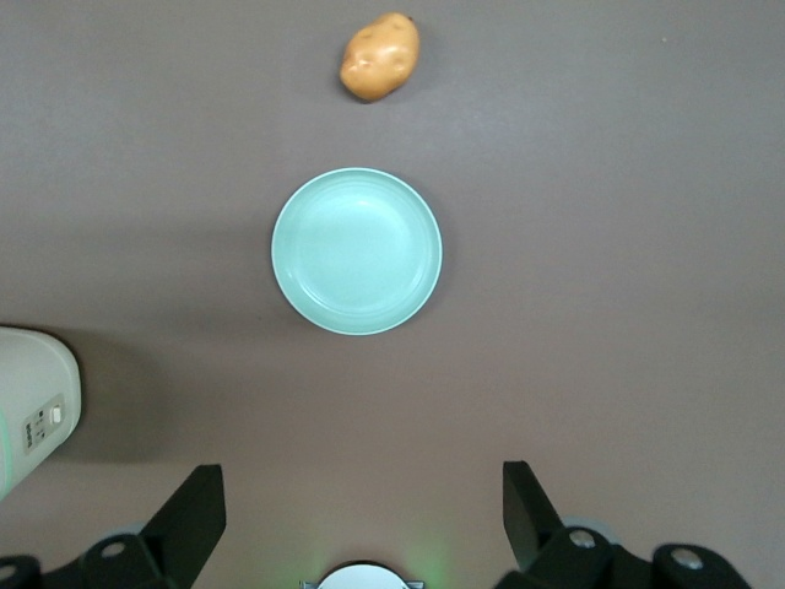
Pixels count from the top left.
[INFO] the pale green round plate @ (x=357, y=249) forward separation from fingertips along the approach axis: 17 inches
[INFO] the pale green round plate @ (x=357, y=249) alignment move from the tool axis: Left 2 inches and up 2 inches
